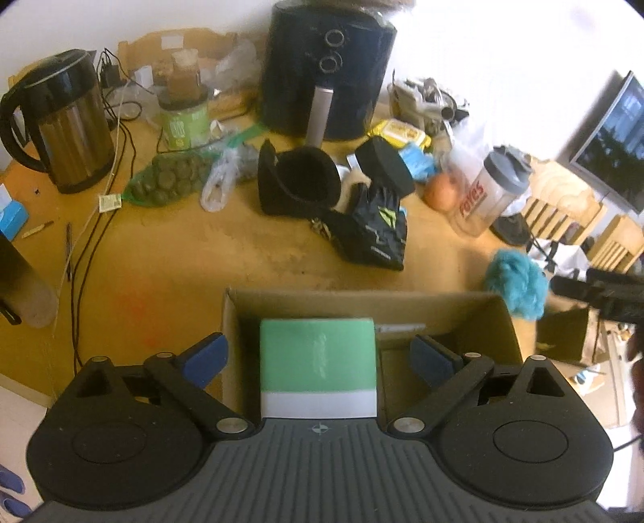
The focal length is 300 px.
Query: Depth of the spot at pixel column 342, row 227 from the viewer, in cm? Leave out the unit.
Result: 44.1
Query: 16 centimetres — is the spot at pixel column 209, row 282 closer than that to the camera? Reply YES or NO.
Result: NO.
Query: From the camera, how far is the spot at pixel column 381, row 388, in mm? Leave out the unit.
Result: 340
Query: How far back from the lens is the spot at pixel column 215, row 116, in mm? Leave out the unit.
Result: 576
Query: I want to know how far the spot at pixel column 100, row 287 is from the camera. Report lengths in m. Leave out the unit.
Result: 0.344
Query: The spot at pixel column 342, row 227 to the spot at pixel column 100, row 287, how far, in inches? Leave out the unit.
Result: 14.6
